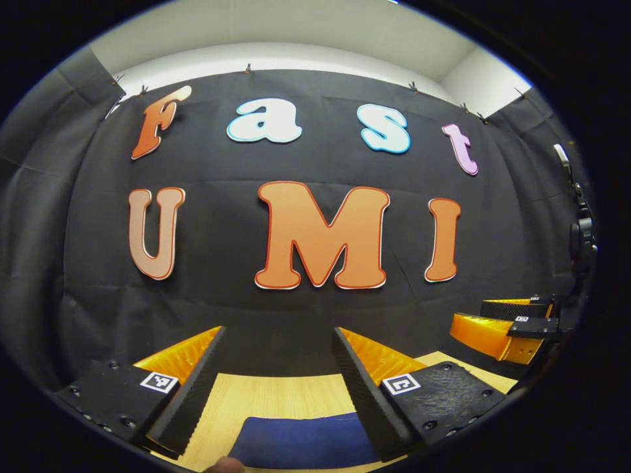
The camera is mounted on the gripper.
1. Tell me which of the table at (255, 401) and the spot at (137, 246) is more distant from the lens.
The spot at (137, 246).
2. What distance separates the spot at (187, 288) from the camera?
51.5 cm.
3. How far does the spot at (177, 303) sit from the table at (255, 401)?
43.2 cm.
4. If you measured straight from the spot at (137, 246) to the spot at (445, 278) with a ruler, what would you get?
105.3 cm.
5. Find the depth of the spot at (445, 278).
63.2 cm.
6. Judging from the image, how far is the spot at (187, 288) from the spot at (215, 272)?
11.3 cm.
